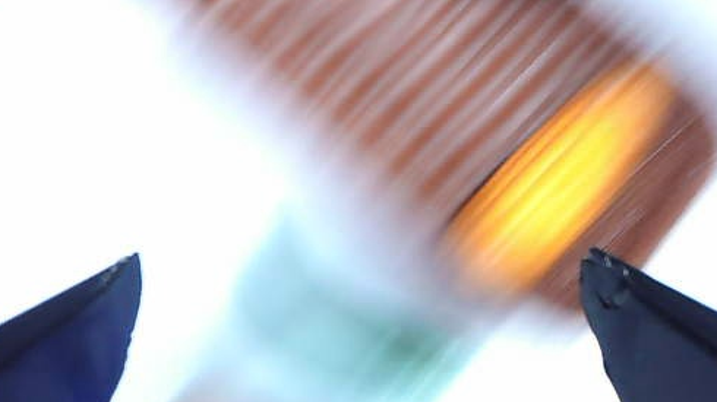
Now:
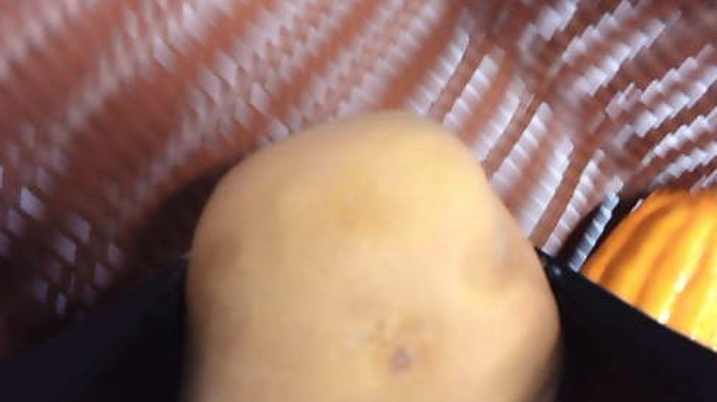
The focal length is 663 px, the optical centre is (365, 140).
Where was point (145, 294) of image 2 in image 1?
on the gripper
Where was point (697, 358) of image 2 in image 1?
on the gripper
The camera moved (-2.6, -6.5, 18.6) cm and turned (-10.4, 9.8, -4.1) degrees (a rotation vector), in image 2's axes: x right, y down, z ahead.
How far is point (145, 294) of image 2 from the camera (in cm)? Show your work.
Same point in image 1: it moves with the camera, so can't triangulate
Estimated depth ≈ 11.0 cm
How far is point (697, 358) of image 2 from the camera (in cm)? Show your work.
Same point in image 1: it moves with the camera, so can't triangulate
Estimated depth ≈ 8.8 cm
